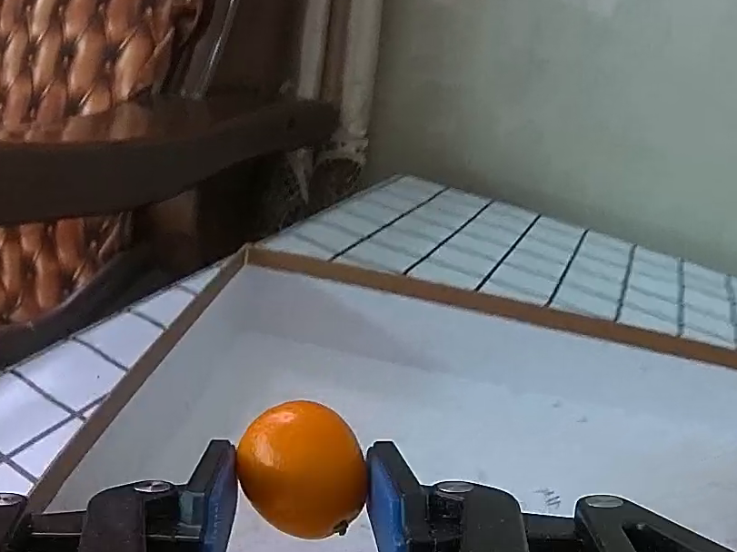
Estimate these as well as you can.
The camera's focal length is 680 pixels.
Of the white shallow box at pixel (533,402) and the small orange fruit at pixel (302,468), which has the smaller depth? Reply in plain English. The white shallow box at pixel (533,402) and the small orange fruit at pixel (302,468) differ in depth, and the closer of them is the small orange fruit.
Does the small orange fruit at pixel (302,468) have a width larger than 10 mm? yes
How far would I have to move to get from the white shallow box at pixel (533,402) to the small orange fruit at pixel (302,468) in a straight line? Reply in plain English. The vector from the white shallow box at pixel (533,402) to the small orange fruit at pixel (302,468) has a length of 20.4 cm.
